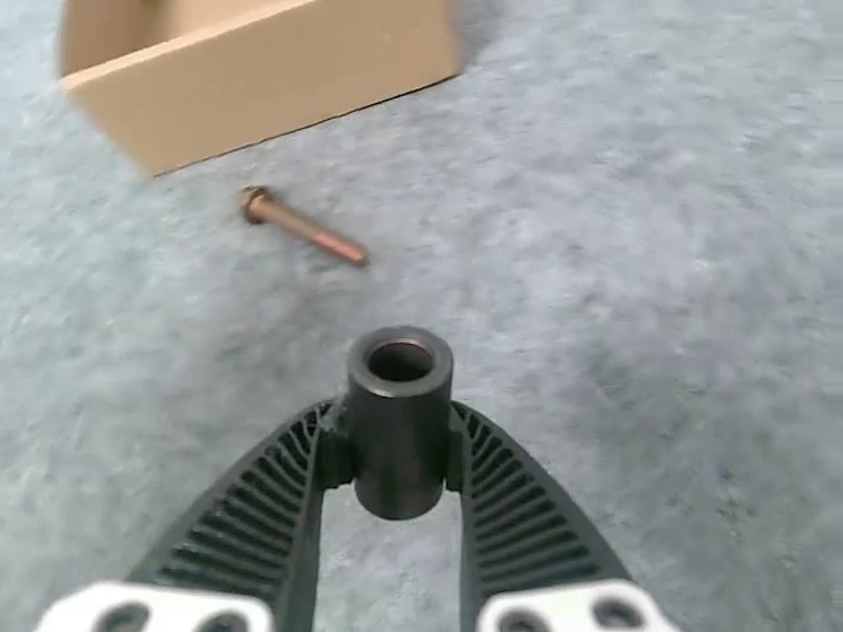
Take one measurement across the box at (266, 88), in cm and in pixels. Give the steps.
Physical size ≈ 17.5 cm
Endpoints: (62, 88), (426, 88)
Size in pixels = 426 - 62 = 364 px
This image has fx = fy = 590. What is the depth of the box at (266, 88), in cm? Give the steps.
Depth = focal length · physical size / size in pixels = 590 · 17.5 / 364 = 28.4 cm
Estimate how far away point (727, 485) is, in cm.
20.8
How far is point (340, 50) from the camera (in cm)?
28.9
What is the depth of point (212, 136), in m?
0.318
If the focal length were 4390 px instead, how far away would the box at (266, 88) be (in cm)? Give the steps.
Depth = focal length · physical size / size in pixels = 4390 · 17.5 / 364 = 211.1 cm
